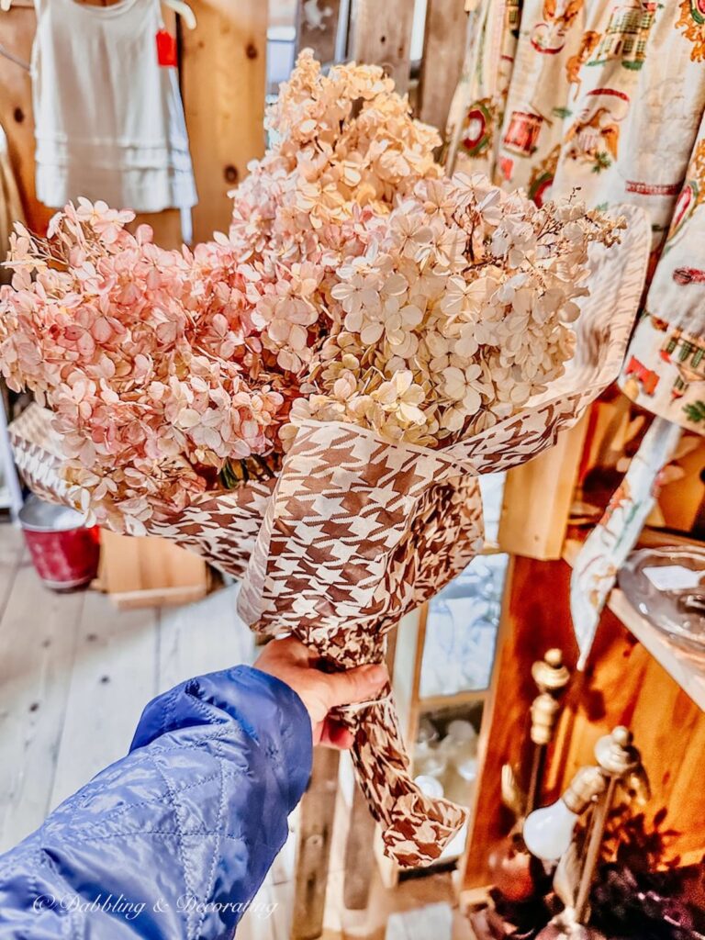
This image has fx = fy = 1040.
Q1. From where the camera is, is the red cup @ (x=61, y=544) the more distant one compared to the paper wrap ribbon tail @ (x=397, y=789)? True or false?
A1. True

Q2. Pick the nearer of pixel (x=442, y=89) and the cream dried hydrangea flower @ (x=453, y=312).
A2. The cream dried hydrangea flower @ (x=453, y=312)

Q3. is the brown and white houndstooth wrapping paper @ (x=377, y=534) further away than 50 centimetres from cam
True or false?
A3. True

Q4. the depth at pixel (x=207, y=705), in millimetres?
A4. 844 millimetres

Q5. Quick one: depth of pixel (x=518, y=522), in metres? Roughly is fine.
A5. 1.21 metres

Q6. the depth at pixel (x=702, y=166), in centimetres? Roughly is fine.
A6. 89 centimetres

